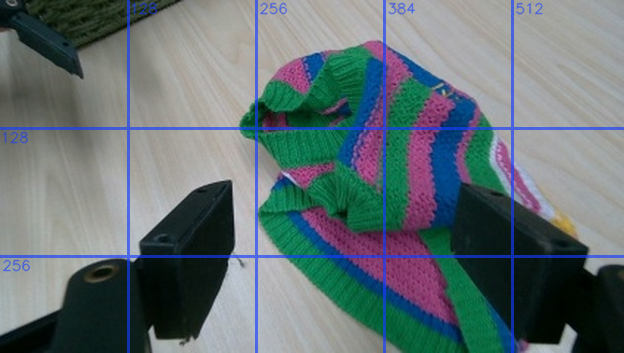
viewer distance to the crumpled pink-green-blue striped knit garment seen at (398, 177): 0.16 m
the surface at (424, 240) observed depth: 0.18 m
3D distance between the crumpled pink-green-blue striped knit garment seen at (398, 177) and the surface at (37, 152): 0.28 m
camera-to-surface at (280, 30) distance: 0.27 m
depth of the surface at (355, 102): 0.18 m
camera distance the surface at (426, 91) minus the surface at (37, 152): -0.09 m
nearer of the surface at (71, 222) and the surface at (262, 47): the surface at (71, 222)
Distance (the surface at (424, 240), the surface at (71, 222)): 0.24 m
